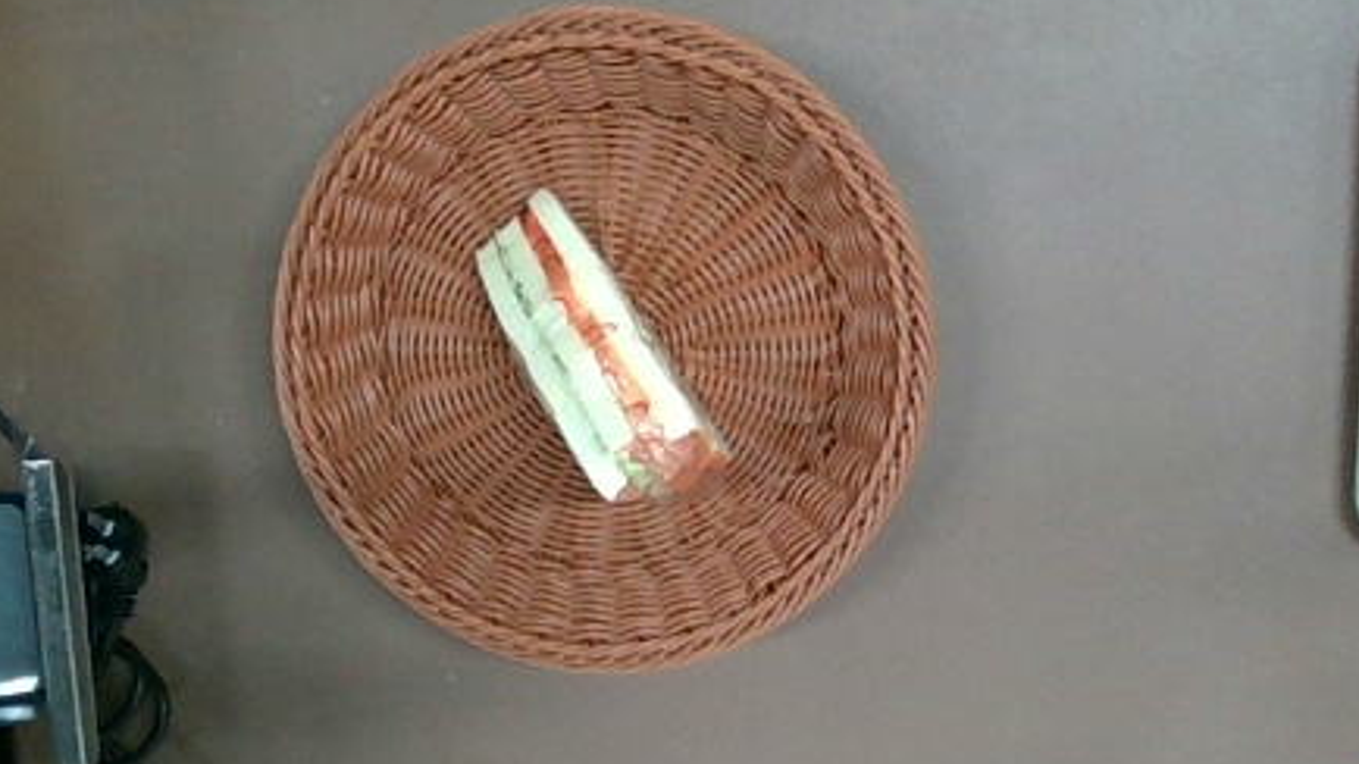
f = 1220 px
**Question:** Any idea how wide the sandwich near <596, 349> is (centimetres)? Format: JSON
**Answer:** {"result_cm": 5}

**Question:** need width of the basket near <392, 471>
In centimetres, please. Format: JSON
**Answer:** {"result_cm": 29}

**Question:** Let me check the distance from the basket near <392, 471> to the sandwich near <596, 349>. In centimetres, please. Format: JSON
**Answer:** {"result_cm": 14}

